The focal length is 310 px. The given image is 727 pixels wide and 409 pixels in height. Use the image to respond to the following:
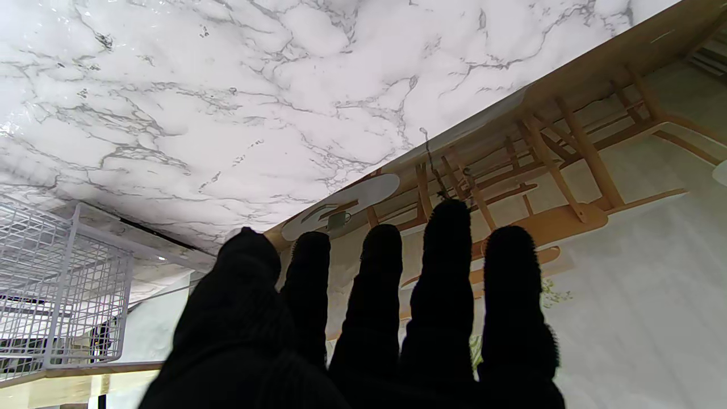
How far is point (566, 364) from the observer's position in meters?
0.389

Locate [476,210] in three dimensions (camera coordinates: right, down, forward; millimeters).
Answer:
(223, -13, 579)

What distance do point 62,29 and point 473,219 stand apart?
1.859ft

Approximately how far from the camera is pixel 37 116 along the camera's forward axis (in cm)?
24.5

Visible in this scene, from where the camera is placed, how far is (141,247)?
1.356 feet

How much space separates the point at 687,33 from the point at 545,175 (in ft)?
1.176

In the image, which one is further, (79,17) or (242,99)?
(242,99)

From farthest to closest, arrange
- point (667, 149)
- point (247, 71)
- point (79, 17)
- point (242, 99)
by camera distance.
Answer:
point (667, 149) → point (242, 99) → point (247, 71) → point (79, 17)

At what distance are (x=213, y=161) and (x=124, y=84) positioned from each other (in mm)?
108

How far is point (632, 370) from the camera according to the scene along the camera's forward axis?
0.352m

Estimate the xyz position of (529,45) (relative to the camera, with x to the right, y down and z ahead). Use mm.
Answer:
(156, -155, 279)

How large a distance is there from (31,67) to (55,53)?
0.078 ft

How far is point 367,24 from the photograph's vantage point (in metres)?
0.233

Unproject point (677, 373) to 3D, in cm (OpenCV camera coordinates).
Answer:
(35.1, 17.0, 33.1)

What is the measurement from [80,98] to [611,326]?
59.6 centimetres

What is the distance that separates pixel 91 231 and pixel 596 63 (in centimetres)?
85.7

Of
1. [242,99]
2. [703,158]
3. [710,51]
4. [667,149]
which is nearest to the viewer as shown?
[242,99]

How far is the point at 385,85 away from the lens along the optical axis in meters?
0.288

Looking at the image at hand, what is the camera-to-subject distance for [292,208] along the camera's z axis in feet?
1.495

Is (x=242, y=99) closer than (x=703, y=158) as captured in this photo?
Yes

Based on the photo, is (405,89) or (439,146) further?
(439,146)

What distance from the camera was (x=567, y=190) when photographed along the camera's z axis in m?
0.501

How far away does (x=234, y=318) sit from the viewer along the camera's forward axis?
0.063 meters
